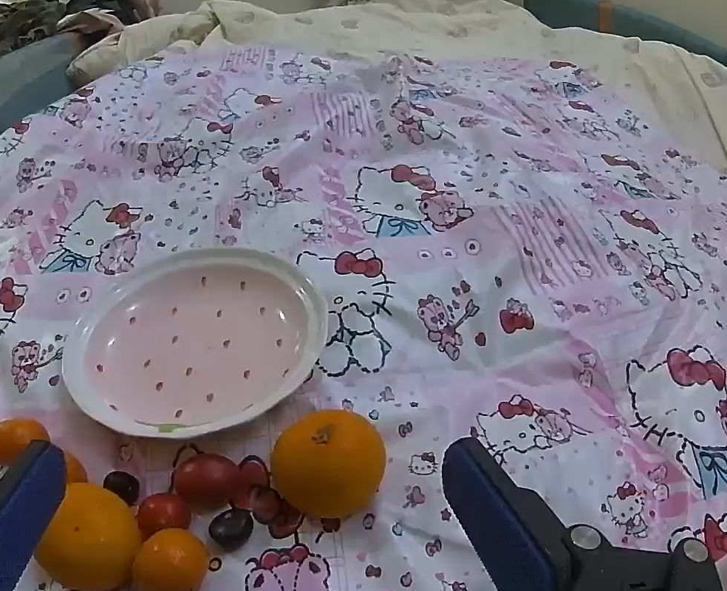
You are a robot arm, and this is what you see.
(1) What's the 3D distance the spot at pixel (199, 384) to the cream duvet at (496, 22)? Round it.
Solution: approx. 123 cm
(2) How far does the camera sit from the cream duvet at (496, 22)? Round it.
Solution: approx. 107 cm
(3) which is nearer, the spot at pixel (199, 384) or the spot at pixel (578, 480)
Solution: the spot at pixel (578, 480)
(4) The spot at pixel (306, 140) vs the spot at pixel (435, 545): is the first one farther from the camera?
Solution: yes
(5) Depth to the spot at pixel (254, 111), please. Round it.
Solution: approx. 60 cm
(6) Quick one: depth of the spot at pixel (400, 549)? Round it.
Solution: approx. 21 cm
(7) Less than 30 cm from the camera: is that where the spot at pixel (609, 106) is?
Solution: no
